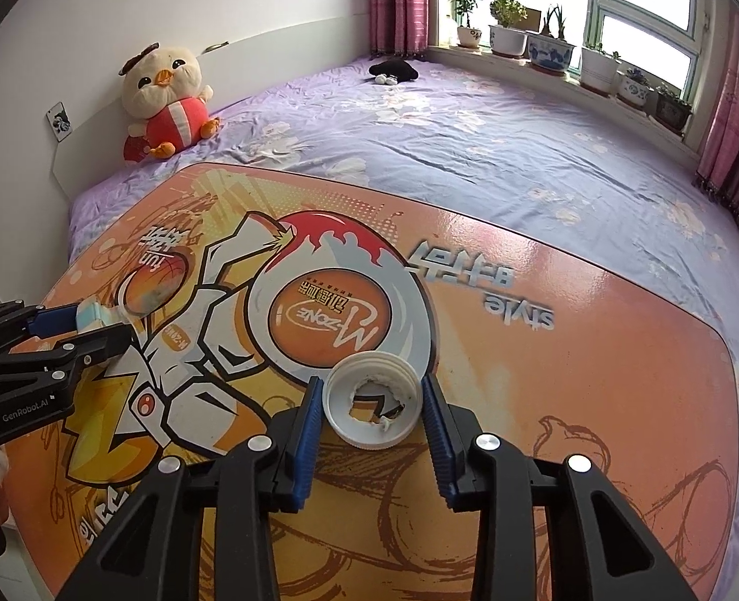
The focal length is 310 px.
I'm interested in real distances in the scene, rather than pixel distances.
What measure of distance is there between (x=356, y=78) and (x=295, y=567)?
5.446 ft

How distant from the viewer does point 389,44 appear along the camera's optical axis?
4.304ft

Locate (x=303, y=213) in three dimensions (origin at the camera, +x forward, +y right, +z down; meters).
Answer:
(0.213, -0.047, -0.062)

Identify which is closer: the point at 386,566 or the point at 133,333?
the point at 386,566

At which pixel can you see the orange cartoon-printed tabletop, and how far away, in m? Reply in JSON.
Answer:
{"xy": [580, 377], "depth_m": 0.124}

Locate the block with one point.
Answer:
(94, 319)

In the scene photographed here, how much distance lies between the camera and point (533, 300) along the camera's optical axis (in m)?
0.155

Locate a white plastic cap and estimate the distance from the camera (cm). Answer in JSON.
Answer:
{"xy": [373, 403], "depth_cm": 12.6}

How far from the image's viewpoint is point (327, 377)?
5.32 inches

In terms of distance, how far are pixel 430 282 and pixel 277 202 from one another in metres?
0.137

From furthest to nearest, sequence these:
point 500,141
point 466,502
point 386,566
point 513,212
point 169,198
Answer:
point 500,141 → point 513,212 → point 169,198 → point 386,566 → point 466,502

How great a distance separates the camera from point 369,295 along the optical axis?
163mm

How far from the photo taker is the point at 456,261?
0.176m

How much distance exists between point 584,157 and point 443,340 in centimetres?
104.1

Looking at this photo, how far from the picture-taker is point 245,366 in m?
0.140

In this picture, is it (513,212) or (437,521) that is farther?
(513,212)

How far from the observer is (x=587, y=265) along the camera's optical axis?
6.71 inches

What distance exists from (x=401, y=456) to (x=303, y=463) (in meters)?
0.053

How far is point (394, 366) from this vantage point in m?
0.129

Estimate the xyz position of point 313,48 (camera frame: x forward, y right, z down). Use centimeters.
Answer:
(118.7, -29.0, -127.5)
